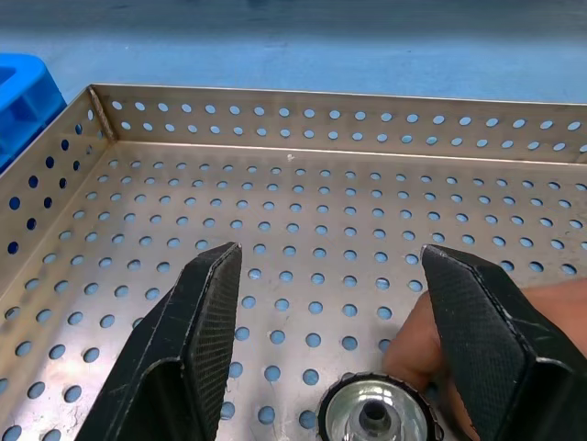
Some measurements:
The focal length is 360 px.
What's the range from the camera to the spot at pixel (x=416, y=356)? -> The camera is 12.3 cm from the spot at pixel (x=416, y=356).
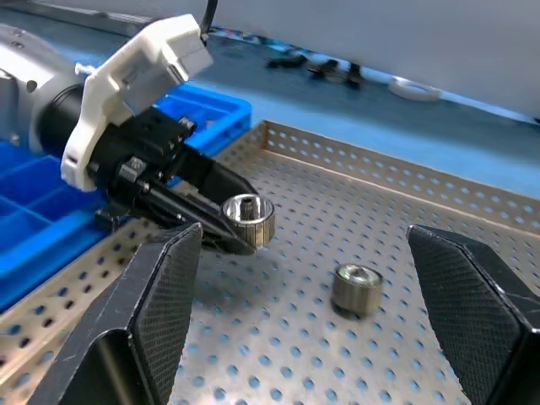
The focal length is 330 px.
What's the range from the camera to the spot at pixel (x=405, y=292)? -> The camera is 26.0 cm from the spot at pixel (x=405, y=292).
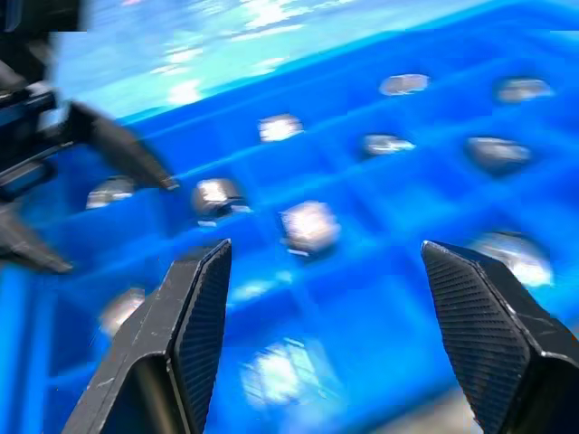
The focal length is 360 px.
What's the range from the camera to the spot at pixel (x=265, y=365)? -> The camera is 15.9 cm from the spot at pixel (x=265, y=365).
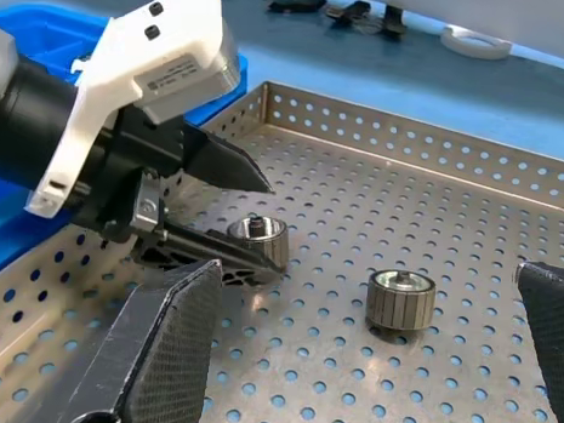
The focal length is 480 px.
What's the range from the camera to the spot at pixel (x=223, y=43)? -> The camera is 17.7 cm from the spot at pixel (x=223, y=43).
